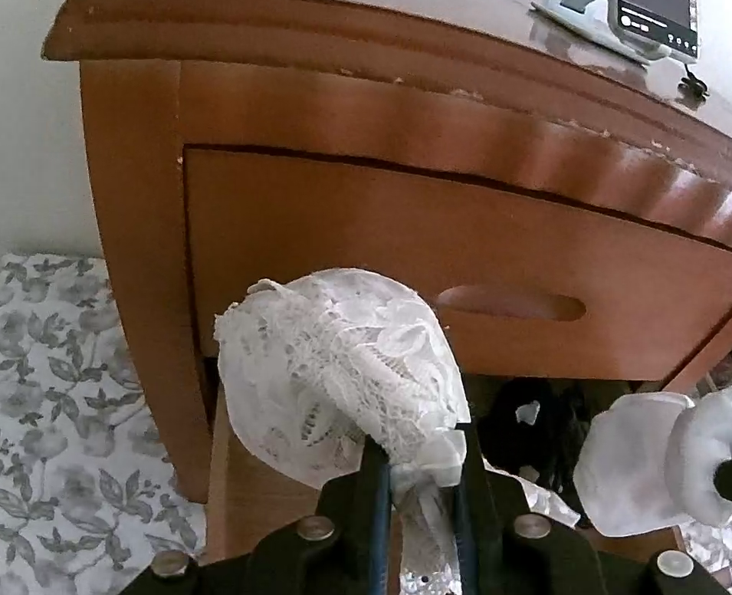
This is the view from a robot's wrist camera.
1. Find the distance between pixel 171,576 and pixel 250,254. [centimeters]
17.9 centimeters
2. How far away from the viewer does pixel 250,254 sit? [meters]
0.229 meters
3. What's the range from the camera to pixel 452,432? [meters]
0.105 meters
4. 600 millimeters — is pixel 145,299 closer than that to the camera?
Yes
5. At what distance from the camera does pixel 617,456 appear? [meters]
0.201 meters
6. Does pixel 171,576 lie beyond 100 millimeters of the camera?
No
